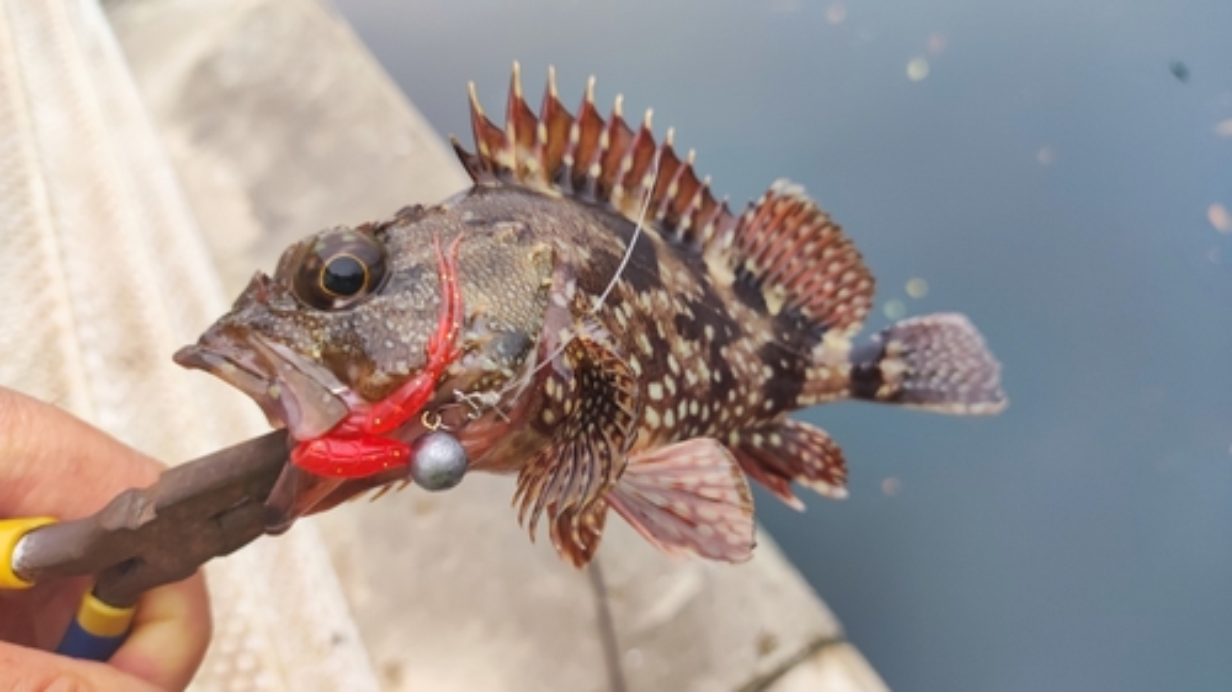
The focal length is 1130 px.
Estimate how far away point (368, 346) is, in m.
0.171
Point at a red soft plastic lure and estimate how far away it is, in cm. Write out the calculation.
Location: (393, 410)
Edges: (336, 476), (459, 237)
Span in the image = √((459 - 336)² + (476 - 237)²) = 269 px
Actual span ≈ 4.0 cm
Distance from the camera = focal length × actual span / span in the image = 1130 × 4.0 / 269 = 16.8 cm
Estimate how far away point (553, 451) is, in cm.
19.6
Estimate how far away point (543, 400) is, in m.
0.192
